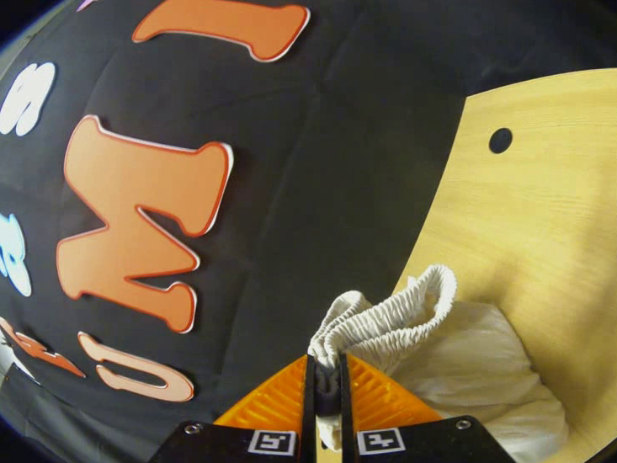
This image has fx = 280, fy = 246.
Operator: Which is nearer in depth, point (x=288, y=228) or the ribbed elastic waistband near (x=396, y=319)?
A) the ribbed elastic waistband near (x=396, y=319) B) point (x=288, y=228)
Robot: A)
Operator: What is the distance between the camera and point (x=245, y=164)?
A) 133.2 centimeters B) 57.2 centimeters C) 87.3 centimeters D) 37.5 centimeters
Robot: D)
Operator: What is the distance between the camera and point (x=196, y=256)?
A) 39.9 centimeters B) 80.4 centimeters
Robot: A)
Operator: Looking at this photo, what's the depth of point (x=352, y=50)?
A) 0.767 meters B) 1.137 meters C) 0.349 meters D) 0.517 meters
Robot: C)
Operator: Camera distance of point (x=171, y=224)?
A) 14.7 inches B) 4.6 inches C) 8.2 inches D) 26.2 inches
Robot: A)
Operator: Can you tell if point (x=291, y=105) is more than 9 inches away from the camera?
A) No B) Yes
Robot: B)
